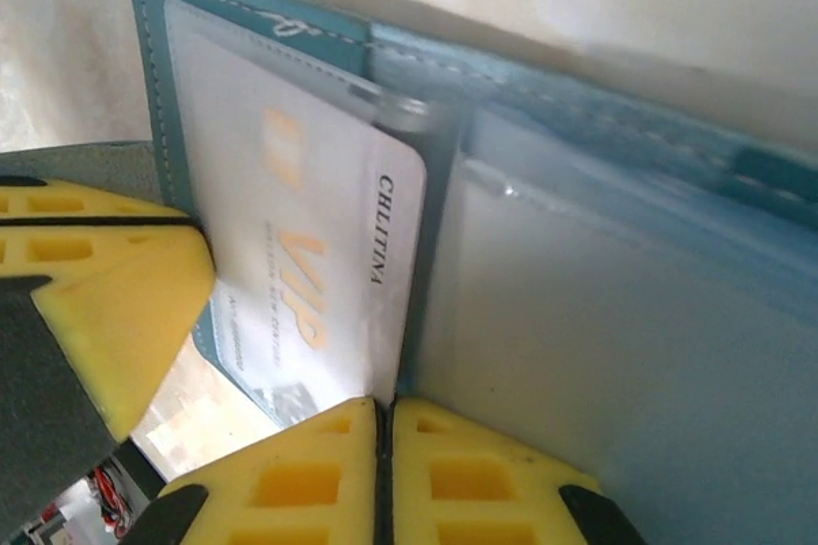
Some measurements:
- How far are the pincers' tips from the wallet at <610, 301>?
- about 50 millimeters
